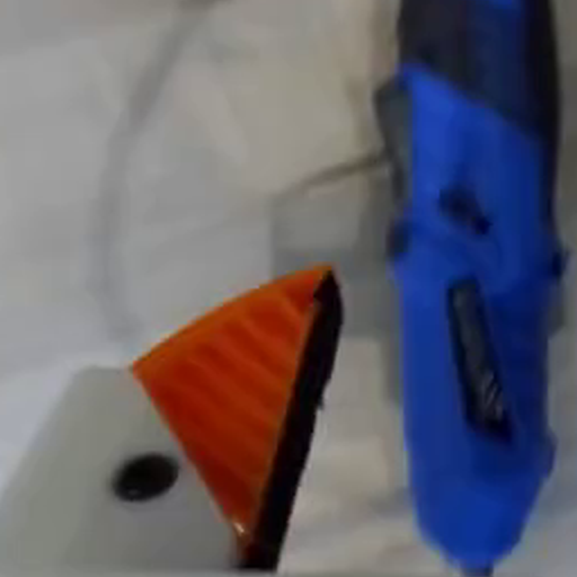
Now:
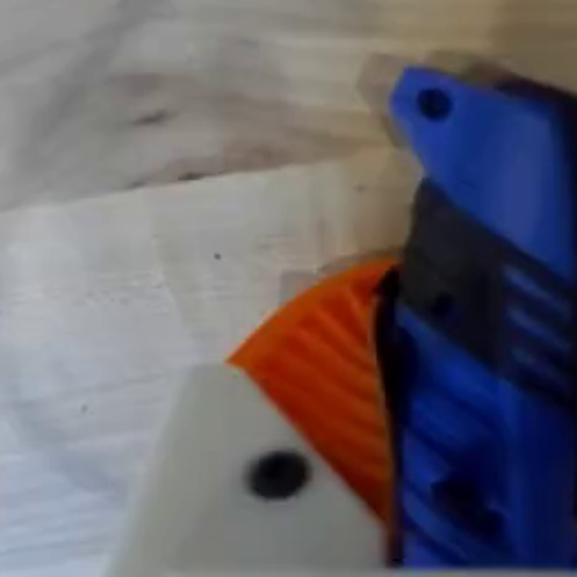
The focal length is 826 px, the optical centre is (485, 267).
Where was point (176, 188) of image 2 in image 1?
[219, 3]
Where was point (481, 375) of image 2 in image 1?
[463, 101]
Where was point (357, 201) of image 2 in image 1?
[356, 3]
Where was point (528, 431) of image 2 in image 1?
[503, 142]
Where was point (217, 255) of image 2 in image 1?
[252, 55]
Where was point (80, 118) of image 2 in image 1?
out of view
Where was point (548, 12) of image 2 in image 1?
out of view
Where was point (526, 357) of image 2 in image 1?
[495, 83]
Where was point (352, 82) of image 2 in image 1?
out of view
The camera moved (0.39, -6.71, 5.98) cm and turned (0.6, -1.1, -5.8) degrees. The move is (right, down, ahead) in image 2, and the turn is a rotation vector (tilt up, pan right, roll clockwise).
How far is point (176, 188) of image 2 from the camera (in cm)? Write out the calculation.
Match in image 1: (219, 3)
Lens distortion: small
Corrected for the turn = (219, 3) rotated by (-0.6, 1.1, 5.8) degrees = (265, -11)
Shift in y = -11 - 188 = -199 px
Pixels from centre = -11 - 267 = -278 px
Depth = (focal length * move down - pixels from centre * move ahead) / shift = (826 * (-6.71) - (-278) * 5.98) / (-199) = (-5542.46 - (-1662.44)) / (-199) = -3880.02 / (-199) = 19.5 cm
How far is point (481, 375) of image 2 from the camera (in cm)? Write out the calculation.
Match in image 1: (463, 101)
Lens distortion: small
Corrected for the turn = (463, 101) rotated by (-0.6, 1.1, 5.8) degrees = (495, 109)
Shift in y = 109 - 375 = -266 px
Pixels from centre = 109 - 267 = -158 px
Depth = (focal length * move down - pixels from centre * move ahead) / shift = (826 * (-6.71) - (-158) * 5.98) / (-266) = (-5542.46 - (-944.84)) / (-266) = -4597.62 / (-266) = 17.3 cm
